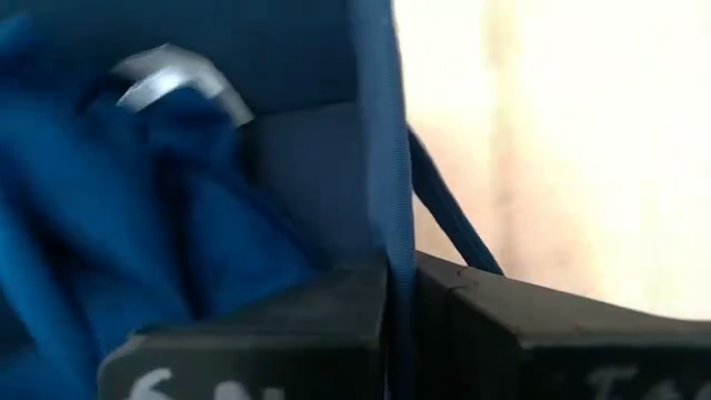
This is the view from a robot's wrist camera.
Q: Guess how far point column 570, row 175 is from the lens. Roughly is fine.
A: 19 cm
Q: Guess how far point column 609, row 150 is from the lens. Roughly is fine.
A: 18 cm
Q: Guess how far point column 629, row 26 is from the lens. Roughly is fine.
A: 19 cm
